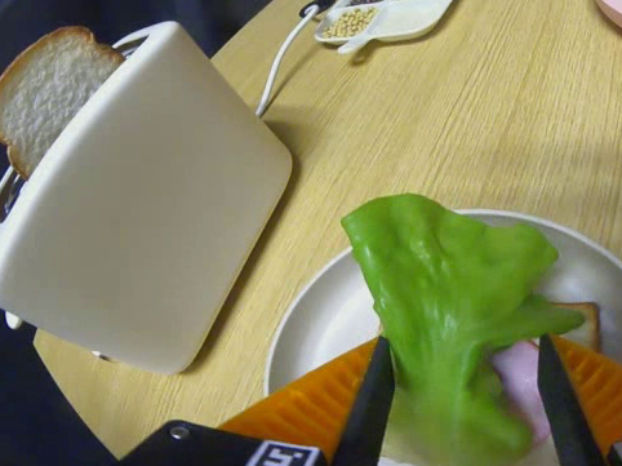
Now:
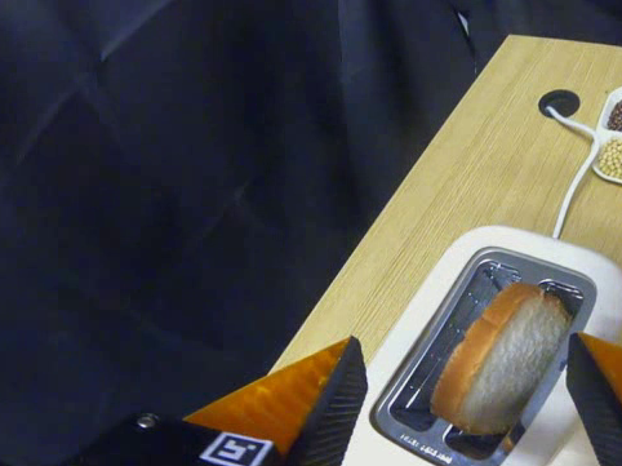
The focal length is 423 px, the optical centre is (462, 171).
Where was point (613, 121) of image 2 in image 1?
[351, 2]
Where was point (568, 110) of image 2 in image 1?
[321, 9]
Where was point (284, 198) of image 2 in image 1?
hidden
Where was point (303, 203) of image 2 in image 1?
hidden
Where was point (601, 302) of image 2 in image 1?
[144, 45]
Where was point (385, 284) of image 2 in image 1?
hidden
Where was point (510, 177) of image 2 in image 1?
[255, 68]
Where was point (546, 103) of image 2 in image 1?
[307, 9]
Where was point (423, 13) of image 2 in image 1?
out of view
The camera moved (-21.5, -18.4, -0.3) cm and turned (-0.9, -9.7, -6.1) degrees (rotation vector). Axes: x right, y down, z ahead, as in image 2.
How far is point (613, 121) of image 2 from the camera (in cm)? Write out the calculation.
Match in image 1: (351, 2)
Lens distortion: too large to triangulate
Depth ≈ 48.9 cm
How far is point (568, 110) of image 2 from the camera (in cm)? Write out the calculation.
Match in image 1: (321, 9)
Lens distortion: too large to triangulate
Depth ≈ 54.1 cm
